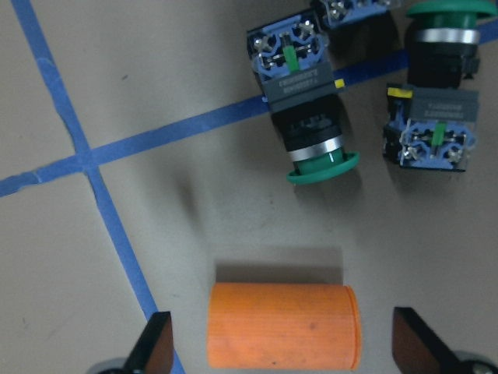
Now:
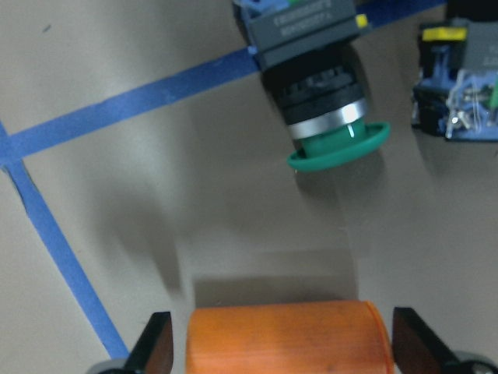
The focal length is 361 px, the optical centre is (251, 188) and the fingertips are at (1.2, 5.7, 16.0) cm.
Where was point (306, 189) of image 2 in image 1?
[302, 198]
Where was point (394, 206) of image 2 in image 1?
[370, 215]
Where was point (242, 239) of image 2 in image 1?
[253, 233]
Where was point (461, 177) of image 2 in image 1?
[422, 194]
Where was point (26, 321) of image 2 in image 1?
[88, 288]
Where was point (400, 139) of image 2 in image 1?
[374, 164]
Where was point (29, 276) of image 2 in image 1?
[94, 253]
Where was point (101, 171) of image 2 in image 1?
[153, 177]
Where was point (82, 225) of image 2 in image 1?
[135, 216]
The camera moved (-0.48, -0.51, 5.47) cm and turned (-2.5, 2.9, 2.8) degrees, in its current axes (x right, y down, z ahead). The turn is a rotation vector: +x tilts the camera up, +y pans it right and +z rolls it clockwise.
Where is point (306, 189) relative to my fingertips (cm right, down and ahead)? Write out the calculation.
Same point in image 1: (302, 198)
Lens distortion: small
Without the rotation = (302, 198) rotated by (2.5, -2.9, -2.8) degrees = (284, 180)
Parallax in x = 284 - 306 = -22 px
Pixels from centre = 284 - 251 = 33 px
Depth = (focal length * move right - pixels from centre * move ahead) / parallax = (361 * (-0.48) - 33 * 5.47) / (-22) = (-173.28 - 180.51) / (-22) = -353.79 / (-22) = 16.1 cm
Right of the camera = (x - centre x) * depth / focal length = (306 - 251) * 16.1 / 361 = 2.5 cm
Down from the camera = (y - centre y) * depth / focal length = (189 - 188) * 16.1 / 361 = 0.0 cm
Offset = (right, down, depth) - fingertips = (2.5, 0.0, 16.1) - (1.2, 5.7, 16.0) = (1.3, -5.7, 0.1) cm
Between the fingers? no
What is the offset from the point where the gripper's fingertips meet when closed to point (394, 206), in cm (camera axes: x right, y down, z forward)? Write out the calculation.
Same point in image 1: (370, 215)
Lens distortion: small
Without the rotation = (370, 215) rotated by (2.5, -2.9, -2.8) degrees = (351, 194)
Parallax in x = 351 - 394 = -43 px
Pixels from centre = 351 - 251 = 100 px
Depth = (focal length * move right - pixels from centre * move ahead) / parallax = (361 * (-0.48) - 100 * 5.47) / (-43) = (-173.28 - 547) / (-43) = -720.28 / (-43) = 16.8 cm
Right of the camera = (x - centre x) * depth / focal length = (394 - 251) * 16.8 / 361 = 6.7 cm
Down from the camera = (y - centre y) * depth / focal length = (206 - 188) * 16.8 / 361 = 0.8 cm
Offset = (right, down, depth) - fingertips = (6.7, 0.8, 16.8) - (1.2, 5.7, 16.0) = (5.5, -4.9, 0.8) cm
Between the fingers? no
